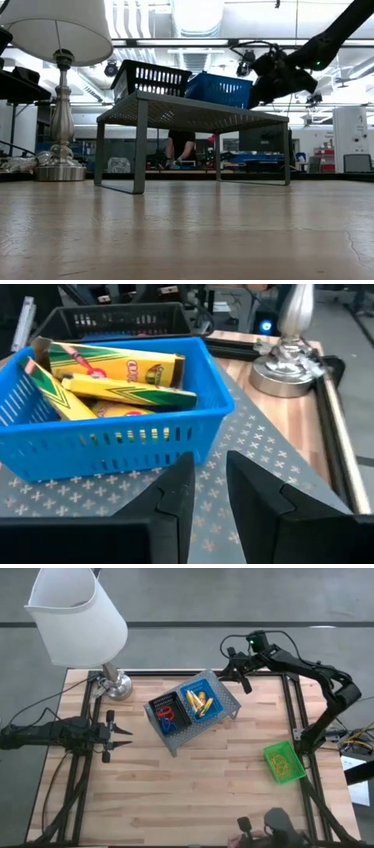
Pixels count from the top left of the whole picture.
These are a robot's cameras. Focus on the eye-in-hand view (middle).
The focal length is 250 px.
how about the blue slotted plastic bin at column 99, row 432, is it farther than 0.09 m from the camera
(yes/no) yes
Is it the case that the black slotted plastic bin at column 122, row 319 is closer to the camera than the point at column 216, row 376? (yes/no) no
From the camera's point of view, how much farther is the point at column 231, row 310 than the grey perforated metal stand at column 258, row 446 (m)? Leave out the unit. 2.876
